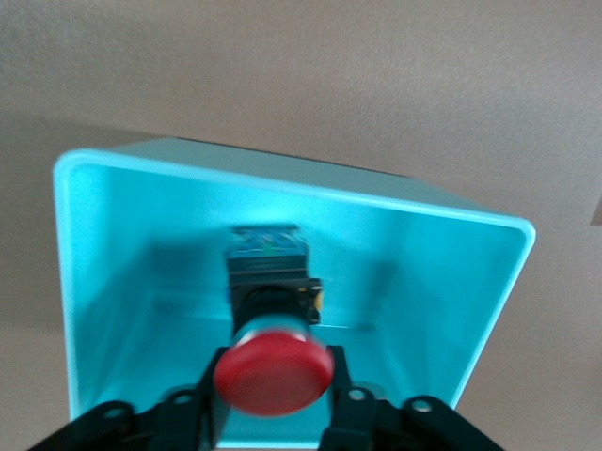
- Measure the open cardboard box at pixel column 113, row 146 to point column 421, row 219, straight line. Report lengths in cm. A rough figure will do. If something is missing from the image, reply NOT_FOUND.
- NOT_FOUND
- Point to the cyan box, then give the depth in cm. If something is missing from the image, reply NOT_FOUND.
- column 112, row 273, 13 centimeters
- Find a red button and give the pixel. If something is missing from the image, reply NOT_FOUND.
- column 274, row 369
